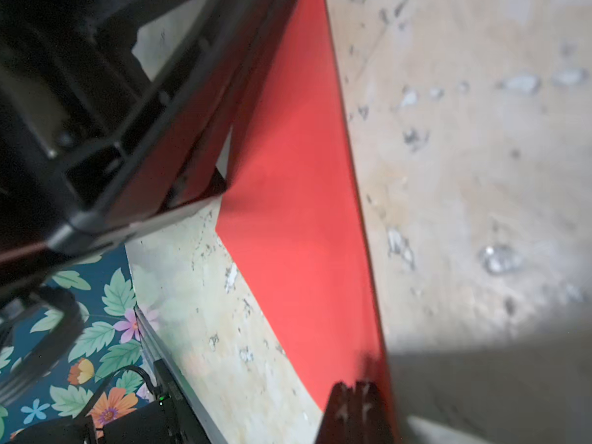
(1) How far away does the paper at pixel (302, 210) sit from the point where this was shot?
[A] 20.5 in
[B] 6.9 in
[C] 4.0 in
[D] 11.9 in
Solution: [C]
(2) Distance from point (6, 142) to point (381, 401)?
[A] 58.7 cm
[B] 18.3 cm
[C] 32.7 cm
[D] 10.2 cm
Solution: [D]
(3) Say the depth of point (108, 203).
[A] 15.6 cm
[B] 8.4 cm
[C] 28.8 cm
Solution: [B]
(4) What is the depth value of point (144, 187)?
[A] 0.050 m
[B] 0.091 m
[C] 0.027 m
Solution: [B]
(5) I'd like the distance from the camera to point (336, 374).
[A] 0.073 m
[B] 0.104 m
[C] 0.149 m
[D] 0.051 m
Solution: [B]
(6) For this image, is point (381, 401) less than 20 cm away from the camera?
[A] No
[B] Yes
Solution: [B]
